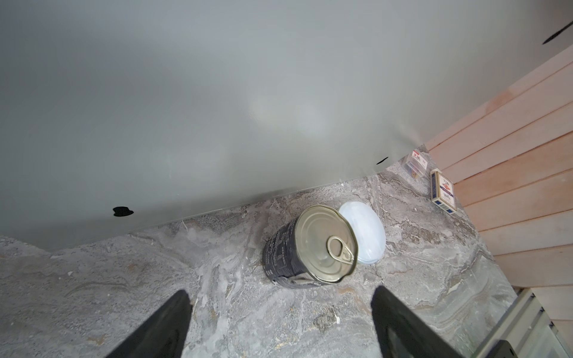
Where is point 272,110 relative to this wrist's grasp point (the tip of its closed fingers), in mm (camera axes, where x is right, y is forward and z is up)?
(-5, 43, 98)

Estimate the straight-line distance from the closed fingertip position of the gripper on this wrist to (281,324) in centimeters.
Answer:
19.5

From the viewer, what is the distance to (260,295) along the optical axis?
257 millimetres

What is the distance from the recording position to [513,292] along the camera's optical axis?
465 mm

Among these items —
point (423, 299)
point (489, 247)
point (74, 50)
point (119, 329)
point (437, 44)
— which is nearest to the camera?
point (74, 50)

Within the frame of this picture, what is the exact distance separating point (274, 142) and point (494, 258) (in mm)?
727

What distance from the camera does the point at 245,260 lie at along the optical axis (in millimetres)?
267

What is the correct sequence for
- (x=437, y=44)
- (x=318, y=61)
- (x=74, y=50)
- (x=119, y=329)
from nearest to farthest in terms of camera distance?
(x=74, y=50)
(x=318, y=61)
(x=437, y=44)
(x=119, y=329)

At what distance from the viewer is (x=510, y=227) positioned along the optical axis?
51.4 cm

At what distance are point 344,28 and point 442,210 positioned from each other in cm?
55.1

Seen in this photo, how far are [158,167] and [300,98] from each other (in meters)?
0.110

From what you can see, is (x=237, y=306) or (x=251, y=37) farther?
(x=237, y=306)

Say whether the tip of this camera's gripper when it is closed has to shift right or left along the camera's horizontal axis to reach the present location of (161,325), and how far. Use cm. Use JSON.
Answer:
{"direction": "left", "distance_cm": 4.2}

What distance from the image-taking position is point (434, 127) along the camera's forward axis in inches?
12.07

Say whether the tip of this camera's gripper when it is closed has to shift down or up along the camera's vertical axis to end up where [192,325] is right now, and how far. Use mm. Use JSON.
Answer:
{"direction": "down", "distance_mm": 93}

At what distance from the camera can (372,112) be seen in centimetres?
19.0

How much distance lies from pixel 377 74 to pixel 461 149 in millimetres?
629

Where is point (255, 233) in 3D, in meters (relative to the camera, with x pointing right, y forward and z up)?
(-0.036, 0.288, -0.066)

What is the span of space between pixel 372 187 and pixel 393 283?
0.565 ft

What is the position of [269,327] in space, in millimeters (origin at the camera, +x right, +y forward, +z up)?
(-14, 246, -164)

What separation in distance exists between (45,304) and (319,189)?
0.356 m

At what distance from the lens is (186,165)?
6.08 inches

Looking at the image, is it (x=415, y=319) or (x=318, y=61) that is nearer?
(x=415, y=319)

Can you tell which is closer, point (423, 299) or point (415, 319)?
point (415, 319)

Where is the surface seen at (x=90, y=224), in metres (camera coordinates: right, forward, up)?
(-0.170, 0.179, -0.033)

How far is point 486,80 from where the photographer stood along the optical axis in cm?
22.5

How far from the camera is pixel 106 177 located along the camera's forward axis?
0.135 m
